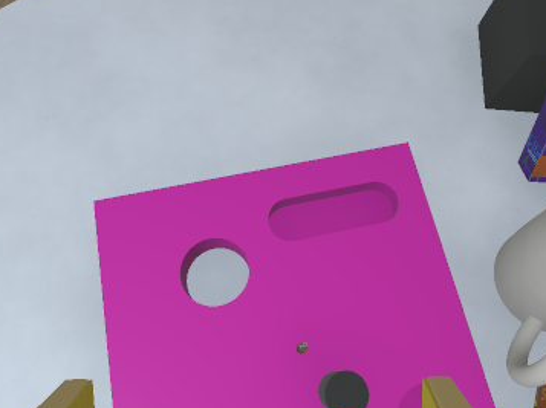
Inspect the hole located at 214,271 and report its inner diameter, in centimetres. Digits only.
4
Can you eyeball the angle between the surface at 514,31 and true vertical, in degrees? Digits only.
0
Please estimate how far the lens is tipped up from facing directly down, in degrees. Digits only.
18
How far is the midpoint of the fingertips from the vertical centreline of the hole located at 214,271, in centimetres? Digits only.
6
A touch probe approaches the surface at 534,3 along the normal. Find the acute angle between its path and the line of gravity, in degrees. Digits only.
0
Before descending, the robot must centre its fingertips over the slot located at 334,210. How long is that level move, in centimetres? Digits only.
10
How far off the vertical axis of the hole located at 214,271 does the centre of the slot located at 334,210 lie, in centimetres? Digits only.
8
